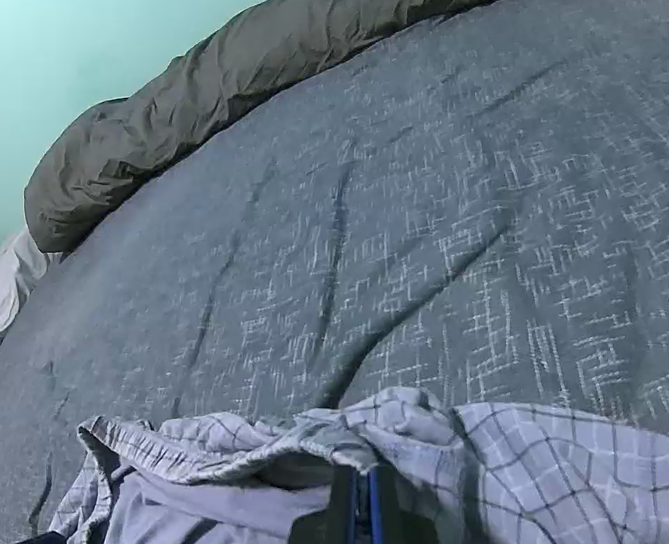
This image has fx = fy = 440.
Input: Give a pixel on the pale blue checked cotton shorts, and its distance along the optical axis in centimetres.
Output: column 559, row 491, 10.6 cm
Input: In this picture, how far from the camera is pixel column 113, row 107? Give it in centimetres.
Output: 101.9 cm
Input: How long would a straight line from the blue patterned bedspread at column 572, row 223 to pixel column 448, row 265 be? Give it in centimetres.
Output: 6.8 cm
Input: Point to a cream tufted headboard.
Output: I don't see the cream tufted headboard anywhere in the frame.
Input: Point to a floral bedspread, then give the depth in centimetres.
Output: I don't see a floral bedspread.
